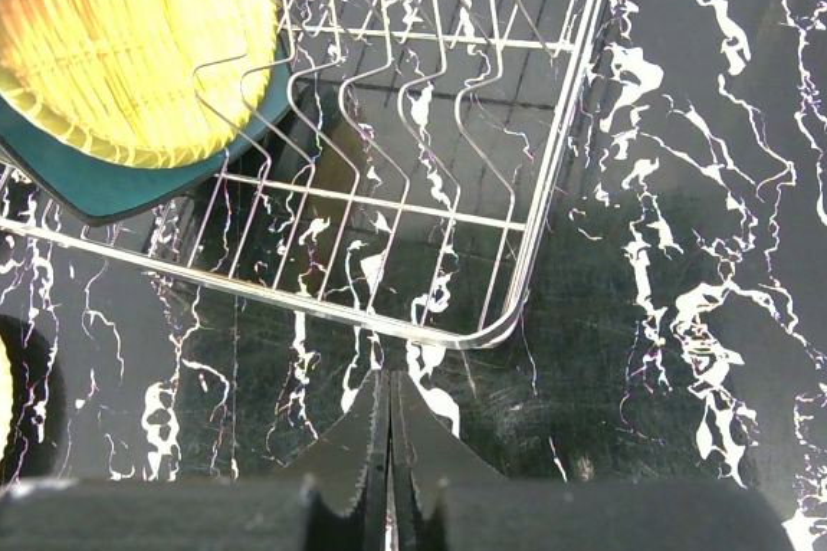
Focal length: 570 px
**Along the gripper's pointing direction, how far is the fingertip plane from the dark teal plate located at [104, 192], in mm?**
Approx. 155 mm.

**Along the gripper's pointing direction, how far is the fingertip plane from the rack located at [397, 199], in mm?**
Approx. 190 mm.

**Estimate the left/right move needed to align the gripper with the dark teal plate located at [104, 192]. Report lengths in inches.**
Maybe 5.9 in left.

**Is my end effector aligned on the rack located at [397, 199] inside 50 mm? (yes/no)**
No.

